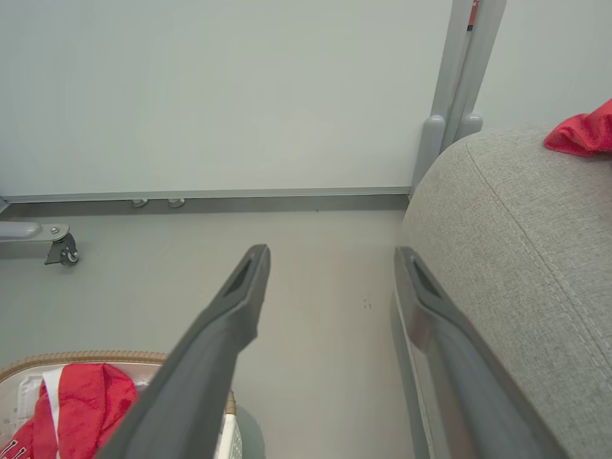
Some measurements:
How much farther the spot at (493, 38) is than the spot at (469, 305) from the camera: 24.1 cm.
The distance separating the spot at (491, 185) and the spot at (23, 110) is roughly 76.6 cm.
The distance between the camera and the spot at (214, 421) comes out to 6.8 cm.
The spot at (23, 110) is farther from the camera than the spot at (576, 27) by 12.2 cm.
The spot at (486, 232) is at a depth of 23.5 cm.
